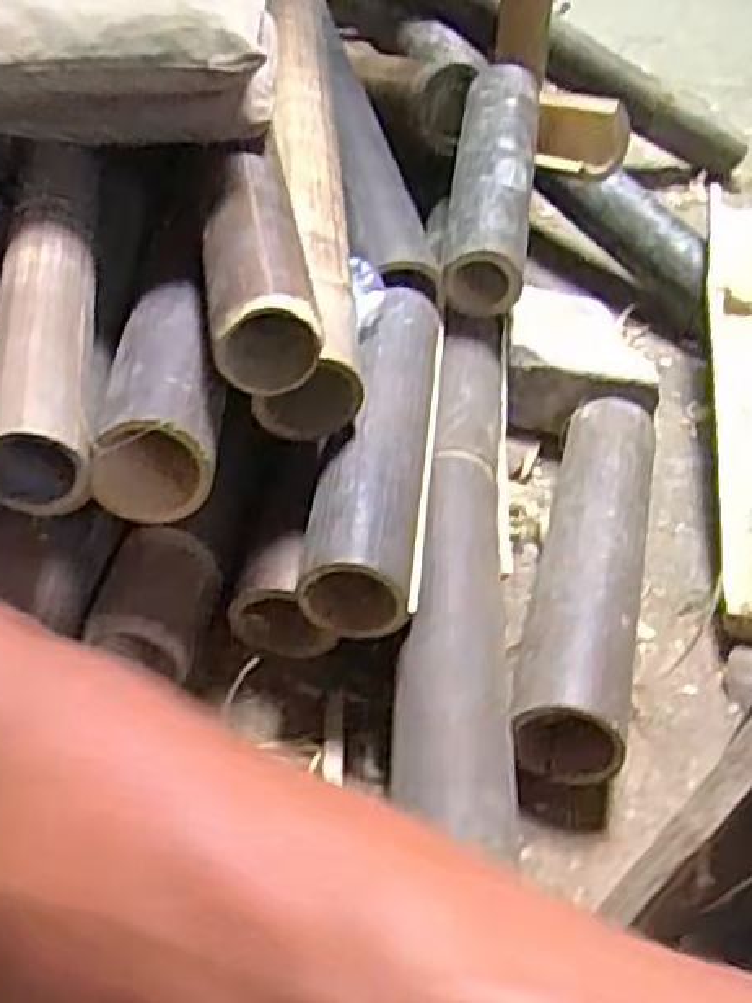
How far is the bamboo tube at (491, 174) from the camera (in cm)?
85.2
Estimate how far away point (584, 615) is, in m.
0.635
